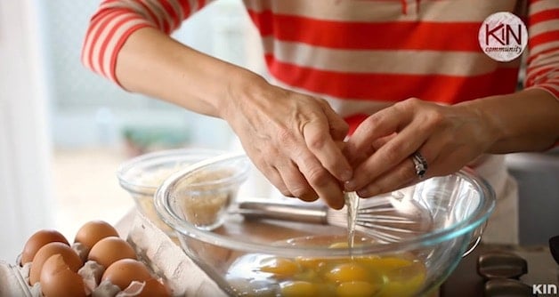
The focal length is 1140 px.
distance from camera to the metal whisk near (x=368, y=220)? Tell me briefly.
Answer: The metal whisk near (x=368, y=220) has a depth from the camera of 113.1 centimeters.
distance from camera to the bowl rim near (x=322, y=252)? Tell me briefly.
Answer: The bowl rim near (x=322, y=252) has a depth from the camera of 90.1 centimeters.
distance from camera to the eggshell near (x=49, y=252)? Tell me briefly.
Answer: The eggshell near (x=49, y=252) has a depth from the camera of 100.0 centimeters.
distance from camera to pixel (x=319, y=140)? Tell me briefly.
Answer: Pixel (x=319, y=140) has a depth from the camera of 98.3 centimeters.
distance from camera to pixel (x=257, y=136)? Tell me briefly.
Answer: Pixel (x=257, y=136) has a depth from the camera of 103.7 centimeters.
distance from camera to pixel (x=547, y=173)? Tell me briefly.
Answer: Pixel (x=547, y=173) has a depth from the camera of 124.5 centimeters.
